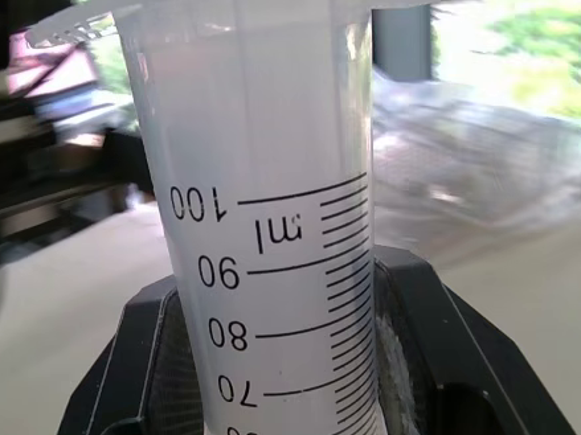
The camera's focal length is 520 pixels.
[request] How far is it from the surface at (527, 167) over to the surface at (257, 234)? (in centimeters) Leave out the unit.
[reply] 49.1
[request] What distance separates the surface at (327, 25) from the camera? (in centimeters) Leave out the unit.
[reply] 7.0
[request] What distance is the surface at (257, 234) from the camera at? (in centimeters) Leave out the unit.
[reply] 7.1
